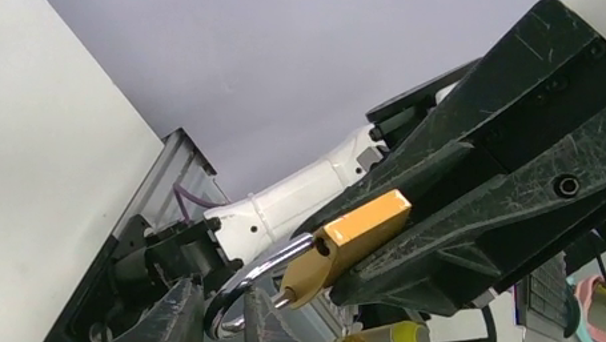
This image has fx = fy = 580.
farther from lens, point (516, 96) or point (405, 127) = point (405, 127)
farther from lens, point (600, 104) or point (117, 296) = point (117, 296)
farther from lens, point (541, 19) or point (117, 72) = point (117, 72)
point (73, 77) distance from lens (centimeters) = 70.9
